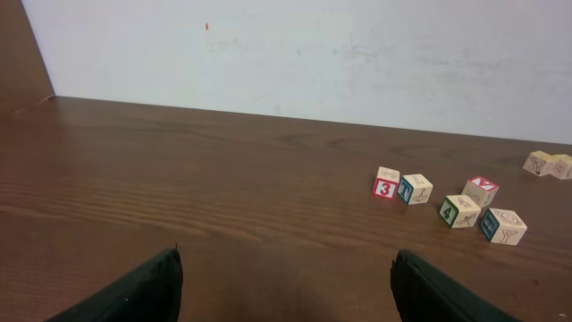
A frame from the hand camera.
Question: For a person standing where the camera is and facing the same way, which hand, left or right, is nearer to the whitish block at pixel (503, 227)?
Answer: Right.

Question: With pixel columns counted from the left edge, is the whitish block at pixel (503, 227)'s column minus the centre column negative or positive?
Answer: Positive.

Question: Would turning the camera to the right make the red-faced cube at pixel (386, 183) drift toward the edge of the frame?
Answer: No.

